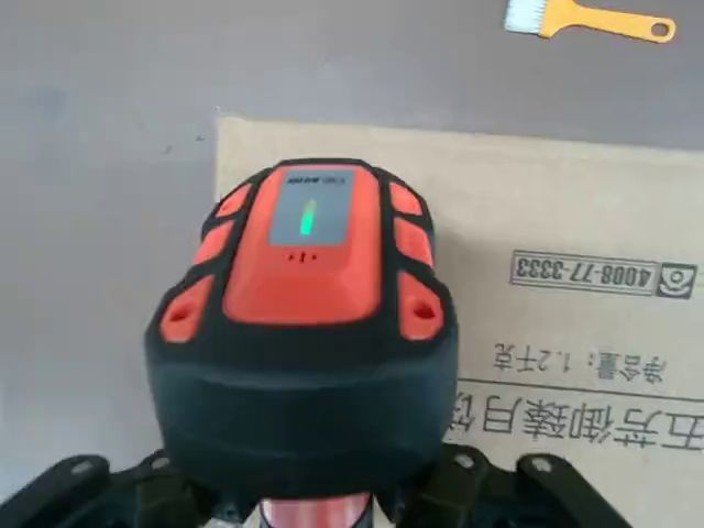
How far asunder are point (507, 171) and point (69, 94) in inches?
16.95

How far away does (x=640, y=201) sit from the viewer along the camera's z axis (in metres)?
0.172

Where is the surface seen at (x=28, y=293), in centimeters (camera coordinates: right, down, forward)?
(-34.5, 2.6, 44.4)

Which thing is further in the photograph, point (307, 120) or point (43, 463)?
point (43, 463)

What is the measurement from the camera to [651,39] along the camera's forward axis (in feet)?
1.221

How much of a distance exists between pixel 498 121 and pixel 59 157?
0.427 meters

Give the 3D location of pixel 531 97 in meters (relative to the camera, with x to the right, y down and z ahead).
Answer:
(0.162, -0.157, 0.388)

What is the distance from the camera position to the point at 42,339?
453mm

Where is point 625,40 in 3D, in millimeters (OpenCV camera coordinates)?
(240, -203, 375)

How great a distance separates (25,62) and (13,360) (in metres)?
0.308

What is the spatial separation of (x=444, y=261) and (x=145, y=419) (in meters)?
0.426

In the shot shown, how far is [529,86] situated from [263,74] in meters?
0.246

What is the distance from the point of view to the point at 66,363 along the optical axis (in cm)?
45.7

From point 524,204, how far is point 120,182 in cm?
39.3

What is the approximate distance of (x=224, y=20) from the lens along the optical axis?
38.9 centimetres

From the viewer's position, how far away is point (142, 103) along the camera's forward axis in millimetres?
405

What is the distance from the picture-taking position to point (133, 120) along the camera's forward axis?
408mm

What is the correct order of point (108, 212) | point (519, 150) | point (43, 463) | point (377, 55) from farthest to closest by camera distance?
1. point (43, 463)
2. point (108, 212)
3. point (377, 55)
4. point (519, 150)

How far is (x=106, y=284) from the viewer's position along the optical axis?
438mm

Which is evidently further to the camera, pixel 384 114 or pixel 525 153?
pixel 384 114

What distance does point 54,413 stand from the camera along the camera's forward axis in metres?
0.469

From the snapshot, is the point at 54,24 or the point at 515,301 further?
the point at 54,24

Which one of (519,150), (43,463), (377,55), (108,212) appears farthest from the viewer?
(43,463)
